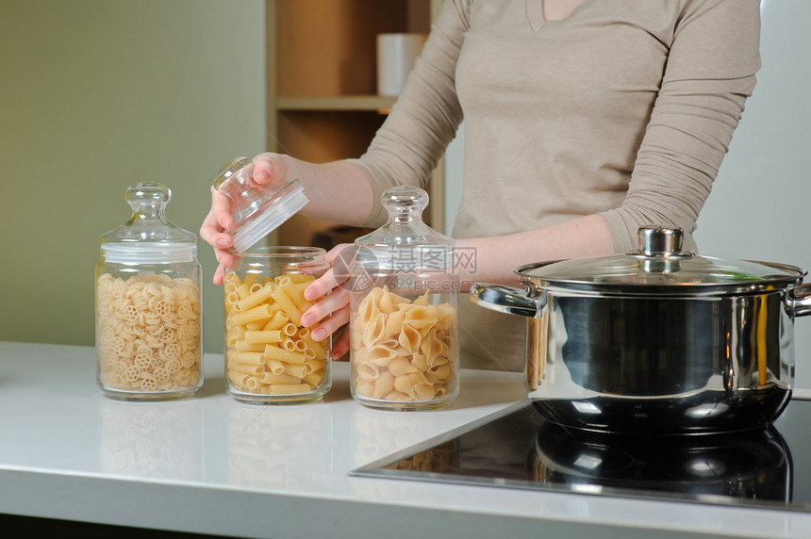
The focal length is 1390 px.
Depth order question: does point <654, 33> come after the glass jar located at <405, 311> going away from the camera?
Yep
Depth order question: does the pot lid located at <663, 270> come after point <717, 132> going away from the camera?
Nope
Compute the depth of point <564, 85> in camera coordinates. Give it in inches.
67.8 inches
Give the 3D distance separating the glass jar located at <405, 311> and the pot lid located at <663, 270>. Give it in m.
0.256 meters
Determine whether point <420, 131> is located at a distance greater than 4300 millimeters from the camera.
Nope
